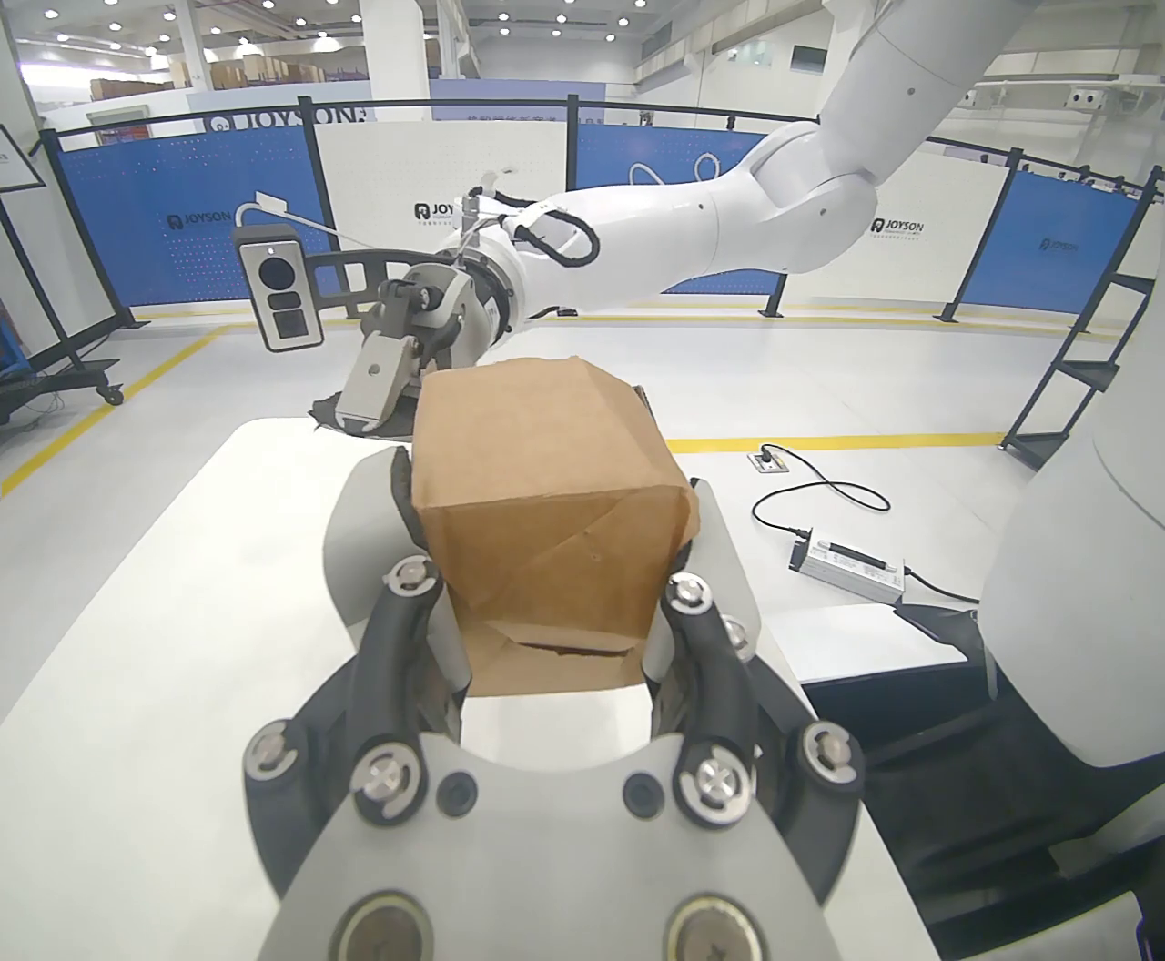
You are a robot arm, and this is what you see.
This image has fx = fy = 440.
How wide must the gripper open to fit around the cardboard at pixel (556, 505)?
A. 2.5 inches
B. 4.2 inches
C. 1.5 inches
A. 2.5 inches
